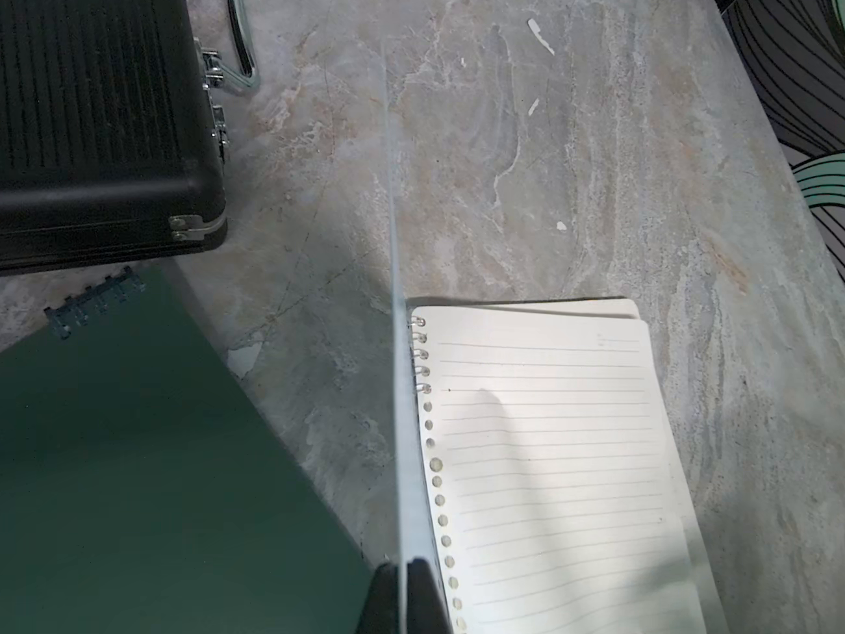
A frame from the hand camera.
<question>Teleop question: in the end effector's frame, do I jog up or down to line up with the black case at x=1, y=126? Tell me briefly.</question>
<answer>The gripper should go up.</answer>
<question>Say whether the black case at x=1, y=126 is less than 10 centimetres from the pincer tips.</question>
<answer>Nope.</answer>
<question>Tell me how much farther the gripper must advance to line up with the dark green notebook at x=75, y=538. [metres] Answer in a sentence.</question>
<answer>The forward offset of the dark green notebook at x=75, y=538 from the gripper's fingertips along the gripper's pointing direction is 0.070 metres.</answer>
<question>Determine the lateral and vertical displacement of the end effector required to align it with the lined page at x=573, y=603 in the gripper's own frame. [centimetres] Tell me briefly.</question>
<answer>The gripper should go 9.8 centimetres right and 15.9 centimetres down.</answer>
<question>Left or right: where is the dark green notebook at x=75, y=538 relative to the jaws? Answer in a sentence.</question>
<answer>Compared with the jaws, the dark green notebook at x=75, y=538 is off to the left.</answer>
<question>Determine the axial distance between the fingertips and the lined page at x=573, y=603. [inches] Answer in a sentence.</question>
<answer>The gripper's remaining advance to be level with the lined page at x=573, y=603 is 3.7 inches.</answer>
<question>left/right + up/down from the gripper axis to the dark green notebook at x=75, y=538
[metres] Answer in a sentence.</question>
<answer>It's 0.145 metres left and 0.077 metres down in the gripper's frame.</answer>
